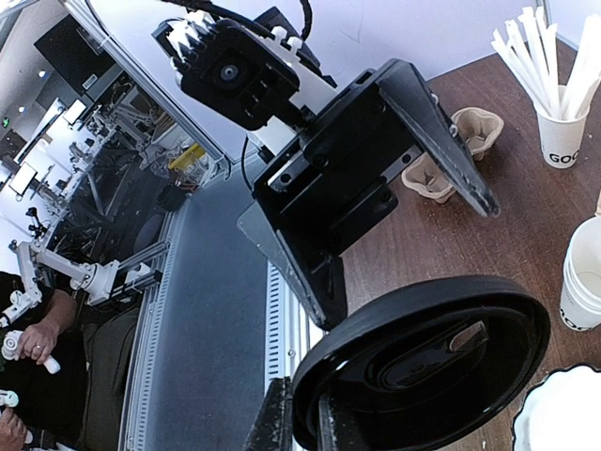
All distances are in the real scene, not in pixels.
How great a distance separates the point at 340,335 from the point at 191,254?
0.788 meters

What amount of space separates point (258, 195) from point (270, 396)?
0.121 metres

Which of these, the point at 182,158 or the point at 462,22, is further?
the point at 182,158

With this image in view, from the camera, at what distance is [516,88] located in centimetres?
52.2

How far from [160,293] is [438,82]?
0.885 meters

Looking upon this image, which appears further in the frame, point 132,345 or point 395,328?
point 132,345

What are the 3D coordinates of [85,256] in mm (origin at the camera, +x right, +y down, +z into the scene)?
(-2214, 331, 2684)

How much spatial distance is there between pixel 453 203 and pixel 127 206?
3.776 m

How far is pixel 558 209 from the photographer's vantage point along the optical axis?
1.203ft

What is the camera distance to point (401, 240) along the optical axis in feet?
1.629

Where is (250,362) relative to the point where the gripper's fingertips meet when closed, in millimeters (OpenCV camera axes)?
(-97, 185, 418)

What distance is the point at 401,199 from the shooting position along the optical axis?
54.0cm

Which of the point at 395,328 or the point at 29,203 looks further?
the point at 29,203

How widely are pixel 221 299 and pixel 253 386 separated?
0.704 feet

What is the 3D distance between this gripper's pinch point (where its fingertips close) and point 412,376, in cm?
3.8

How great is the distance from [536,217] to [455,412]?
40.0cm

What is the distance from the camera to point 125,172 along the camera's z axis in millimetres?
3566

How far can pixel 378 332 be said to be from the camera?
0.068m

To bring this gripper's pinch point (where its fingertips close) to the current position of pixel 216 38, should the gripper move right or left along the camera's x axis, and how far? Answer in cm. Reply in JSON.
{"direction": "left", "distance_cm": 3.6}

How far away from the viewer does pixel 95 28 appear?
1.880ft

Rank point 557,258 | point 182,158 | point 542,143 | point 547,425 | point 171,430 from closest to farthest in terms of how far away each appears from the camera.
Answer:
point 547,425, point 557,258, point 542,143, point 171,430, point 182,158

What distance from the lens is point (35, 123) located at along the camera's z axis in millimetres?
2706

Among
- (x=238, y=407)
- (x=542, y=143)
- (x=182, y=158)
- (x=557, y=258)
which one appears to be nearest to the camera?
(x=557, y=258)

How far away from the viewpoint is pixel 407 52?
69.2 cm

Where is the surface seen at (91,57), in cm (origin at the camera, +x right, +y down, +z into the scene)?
(-61.7, -47.7, 69.0)

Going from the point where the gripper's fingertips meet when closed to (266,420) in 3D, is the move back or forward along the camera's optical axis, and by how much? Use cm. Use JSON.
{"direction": "back", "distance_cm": 2.4}

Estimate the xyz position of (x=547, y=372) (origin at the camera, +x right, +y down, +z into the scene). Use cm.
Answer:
(28.6, 17.7, 27.3)
